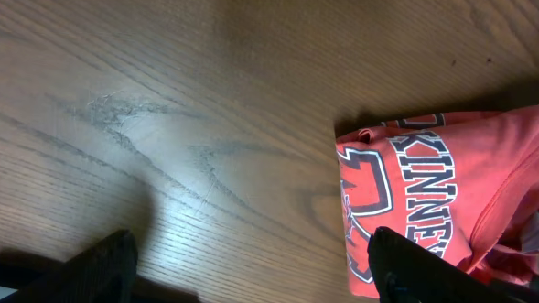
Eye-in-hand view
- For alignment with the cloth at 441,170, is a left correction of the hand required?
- no
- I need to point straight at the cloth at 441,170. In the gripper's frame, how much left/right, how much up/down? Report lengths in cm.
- 15.1 cm to the right, 5.5 cm down
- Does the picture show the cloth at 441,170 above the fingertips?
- yes
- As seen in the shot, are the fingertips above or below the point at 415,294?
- above
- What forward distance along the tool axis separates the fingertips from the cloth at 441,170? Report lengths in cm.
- 13.1 cm
